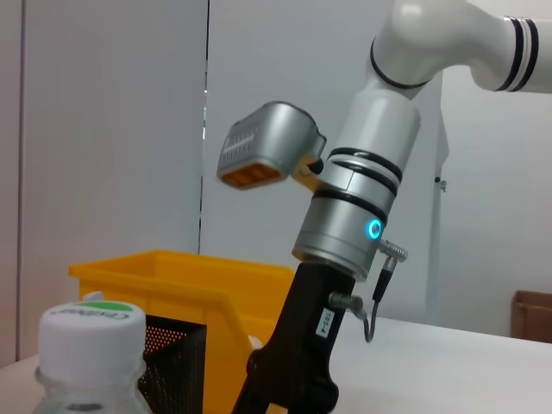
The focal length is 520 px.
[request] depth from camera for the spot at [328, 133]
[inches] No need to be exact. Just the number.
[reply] 35
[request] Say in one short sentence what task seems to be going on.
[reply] A robot arm seems to be reaching down toward something on a white table, though what it's after can't be seen.
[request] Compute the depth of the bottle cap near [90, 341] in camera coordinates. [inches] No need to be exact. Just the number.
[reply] 7
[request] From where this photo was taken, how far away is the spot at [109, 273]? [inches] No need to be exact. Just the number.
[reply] 19
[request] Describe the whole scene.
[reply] A white and silver robot arm with a glowing blue ring and a black lower section reaches down over a white table. A yellow bin, a black mesh container and a clear bottle with a white cap are at the left, and a brown object is at the right edge. Plain pale panels fill the background.
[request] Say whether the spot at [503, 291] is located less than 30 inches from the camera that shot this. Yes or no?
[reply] no
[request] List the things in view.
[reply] robot arm, yellow bin, black mesh container, capped bottle, white table, brown object, pale panels
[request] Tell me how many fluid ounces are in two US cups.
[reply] 16 fluid ounces
